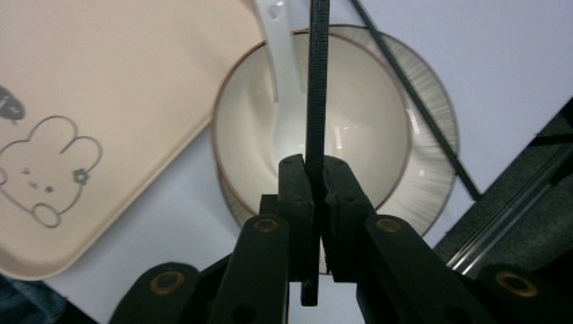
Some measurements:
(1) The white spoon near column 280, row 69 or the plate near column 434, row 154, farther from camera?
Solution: the plate
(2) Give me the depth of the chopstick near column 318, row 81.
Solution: 3.3 inches
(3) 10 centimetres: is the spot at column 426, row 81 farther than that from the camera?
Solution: yep
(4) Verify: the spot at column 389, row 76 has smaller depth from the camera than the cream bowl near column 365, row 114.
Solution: yep
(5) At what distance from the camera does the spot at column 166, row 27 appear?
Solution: 8.5 inches
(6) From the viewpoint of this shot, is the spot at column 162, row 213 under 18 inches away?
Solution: yep
